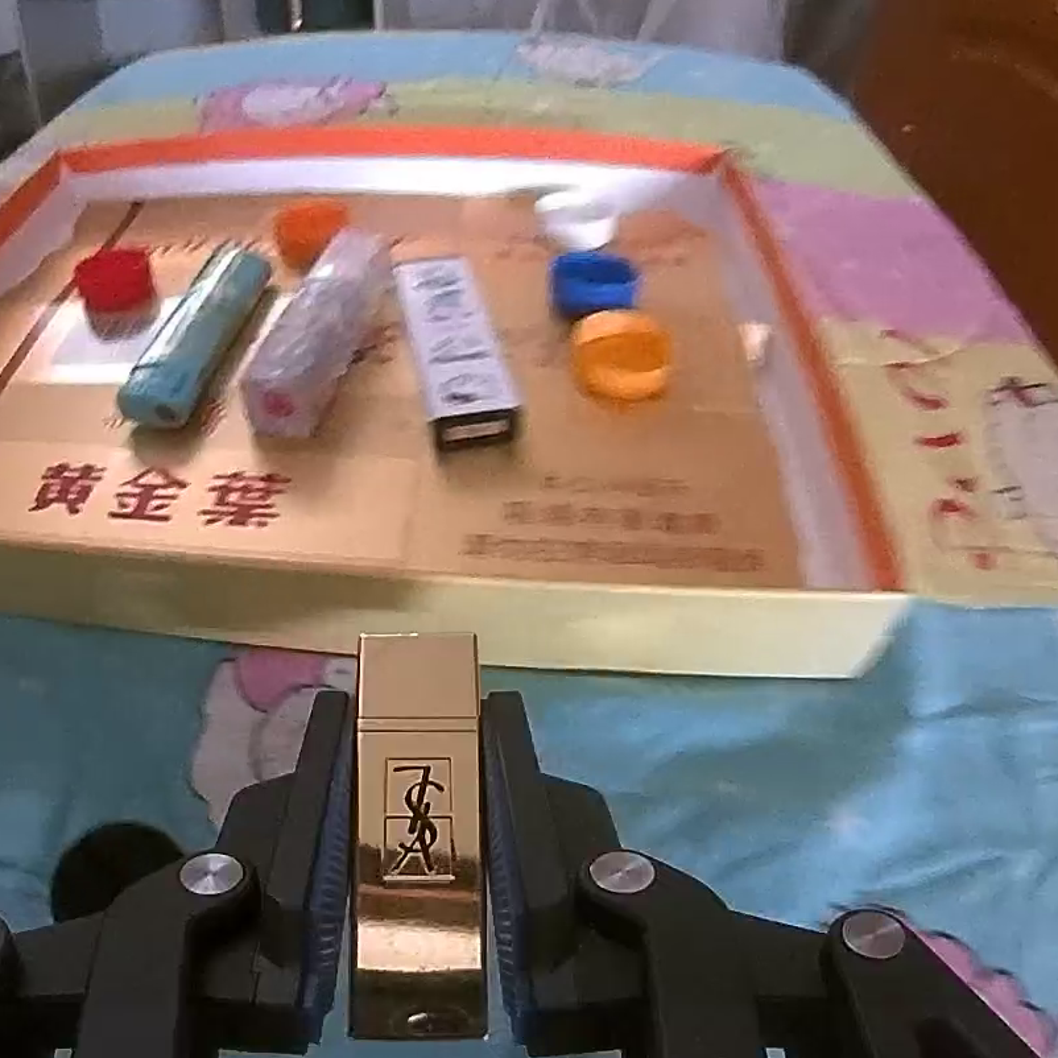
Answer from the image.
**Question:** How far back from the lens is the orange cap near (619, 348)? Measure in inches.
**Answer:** 9.2 inches

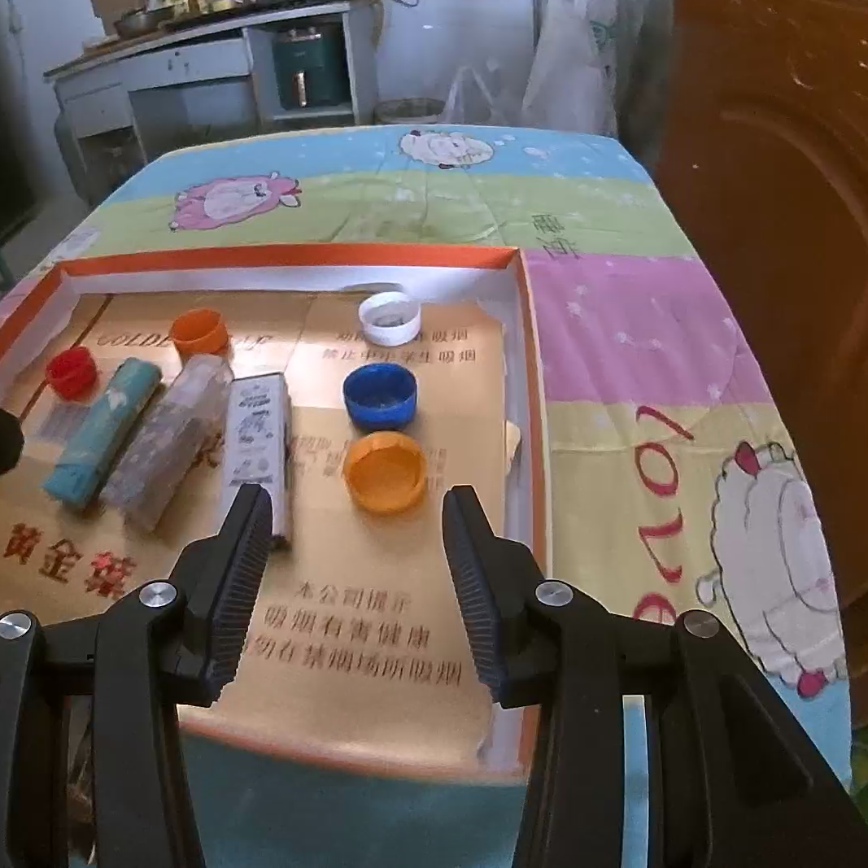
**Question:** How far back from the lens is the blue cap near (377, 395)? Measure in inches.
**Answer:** 8.1 inches

